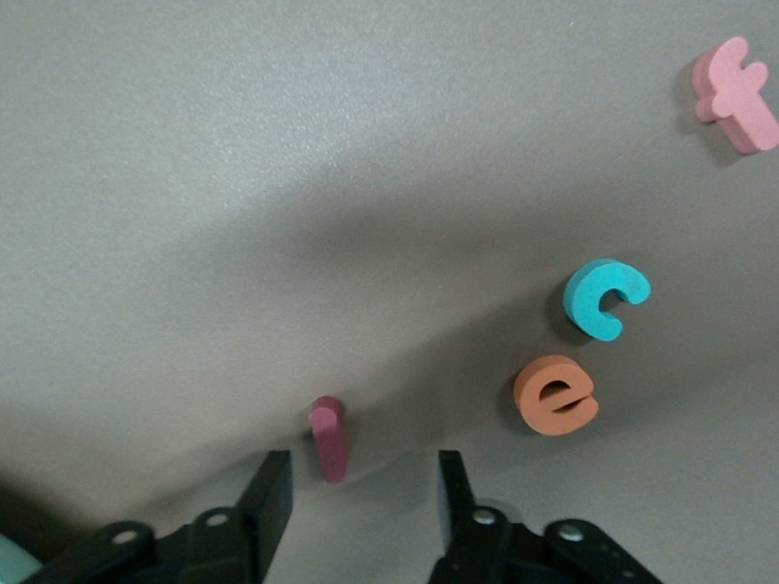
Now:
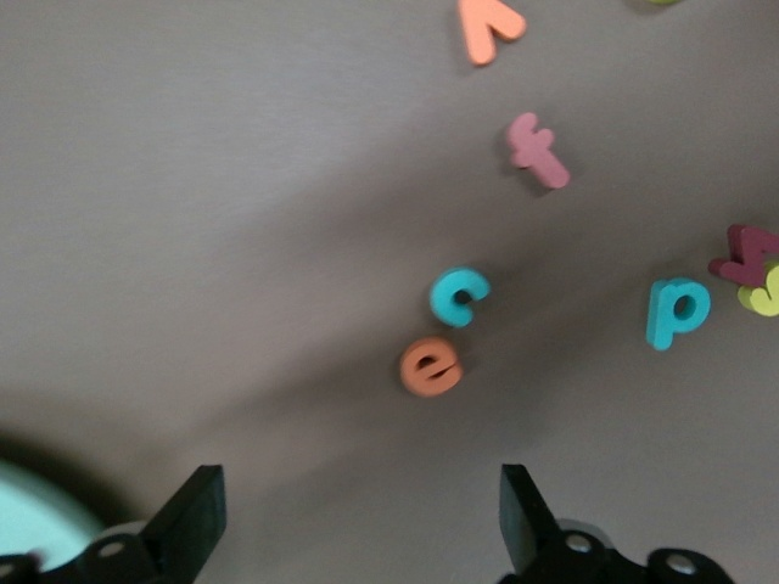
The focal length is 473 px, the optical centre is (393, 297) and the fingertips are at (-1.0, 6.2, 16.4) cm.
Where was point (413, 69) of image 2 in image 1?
out of view
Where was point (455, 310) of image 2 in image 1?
[602, 319]
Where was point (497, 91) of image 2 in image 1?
[683, 9]
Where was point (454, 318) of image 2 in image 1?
[600, 329]
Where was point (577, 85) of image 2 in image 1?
out of view
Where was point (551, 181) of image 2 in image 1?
[756, 141]
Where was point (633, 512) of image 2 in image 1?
out of view
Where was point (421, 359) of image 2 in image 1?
[546, 385]
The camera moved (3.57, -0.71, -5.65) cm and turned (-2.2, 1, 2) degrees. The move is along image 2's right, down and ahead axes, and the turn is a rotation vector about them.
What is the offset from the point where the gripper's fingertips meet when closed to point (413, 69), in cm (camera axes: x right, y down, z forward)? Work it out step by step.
Match in image 1: out of view, so can't triangulate
Depth ≈ 18.2 cm
Right of the camera = (x - centre x) × depth / focal length = (413 - 393) × 18.2 / 473 = 0.8 cm
Down from the camera = (y - centre y) × depth / focal length = (69 - 297) × 18.2 / 473 = -8.8 cm
From the fingertips = (right, down, depth) - fingertips = (0.8, -8.8, 18.2) - (-1.0, 6.2, 16.4) = (1.8, -15.0, 1.8) cm
Between the fingers? no
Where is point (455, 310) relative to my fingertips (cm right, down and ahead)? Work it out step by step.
Match in image 1: (602, 319)
Lens distortion: small
Corrected for the turn = (602, 319) rotated by (2.2, -1, -2) degrees = (592, 294)
Parallax in x = 592 - 455 = 137 px
Pixels from centre = 592 - 393 = 199 px
Depth = (focal length × move right - pixels from centre × move ahead) / parallax = (473 × 3.57 - 199 × (-5.65)) / 137 = (1688.61 - (-1124.35)) / 137 = 2812.96 / 137 = 20.5 cm
Right of the camera = (x - centre x) × depth / focal length = (455 - 393) × 20.5 / 473 = 2.7 cm
Down from the camera = (y - centre y) × depth / focal length = (310 - 297) × 20.5 / 473 = 0.6 cm
From the fingertips = (right, down, depth) - fingertips = (2.7, 0.6, 20.5) - (-1.0, 6.2, 16.4) = (3.7, -5.6, 4.1) cm
Between the fingers? no
